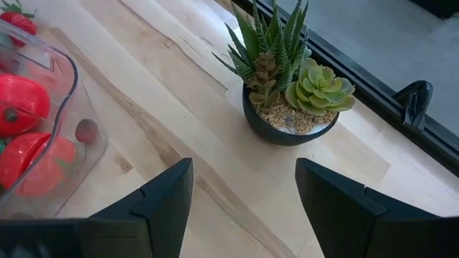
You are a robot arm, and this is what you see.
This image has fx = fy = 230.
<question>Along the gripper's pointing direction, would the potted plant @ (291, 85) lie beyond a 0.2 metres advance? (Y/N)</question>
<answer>N</answer>
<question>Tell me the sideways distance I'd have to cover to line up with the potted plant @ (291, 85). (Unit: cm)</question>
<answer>Best guess: 4.9 centimetres right.</answer>
